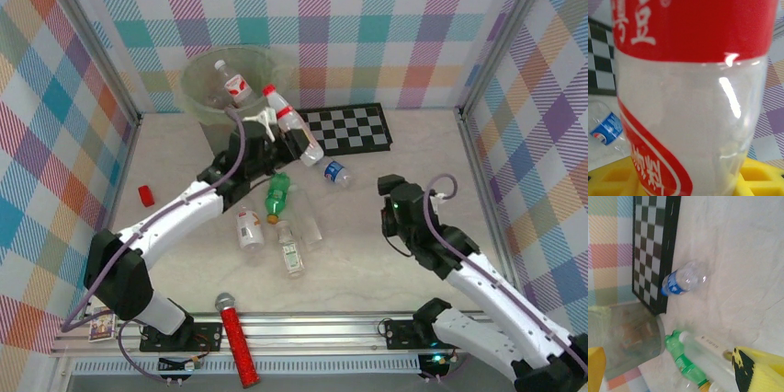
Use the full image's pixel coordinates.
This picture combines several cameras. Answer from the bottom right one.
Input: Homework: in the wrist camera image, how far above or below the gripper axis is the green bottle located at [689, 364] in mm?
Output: 235mm down
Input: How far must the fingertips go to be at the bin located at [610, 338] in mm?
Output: approx. 399mm
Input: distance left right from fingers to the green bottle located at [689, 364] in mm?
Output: 51mm right
